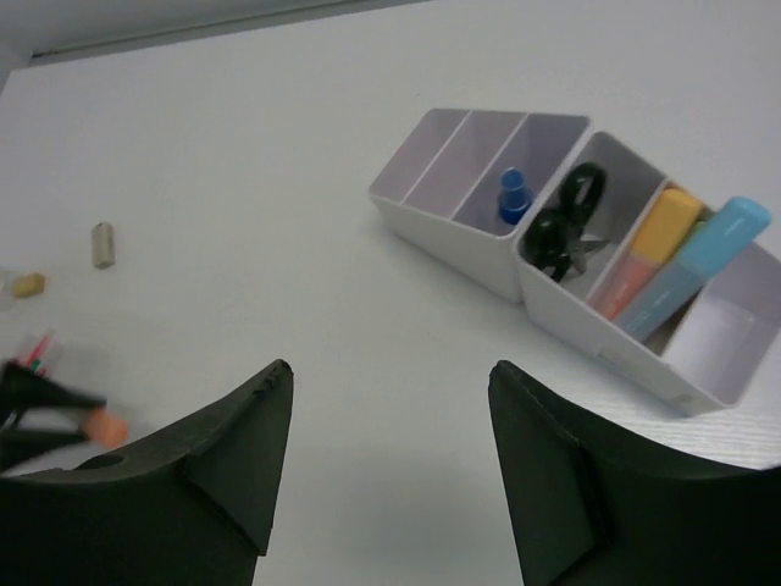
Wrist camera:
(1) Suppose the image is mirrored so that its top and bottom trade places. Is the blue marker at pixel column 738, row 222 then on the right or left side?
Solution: right
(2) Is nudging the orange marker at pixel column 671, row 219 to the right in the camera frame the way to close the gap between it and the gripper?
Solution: no
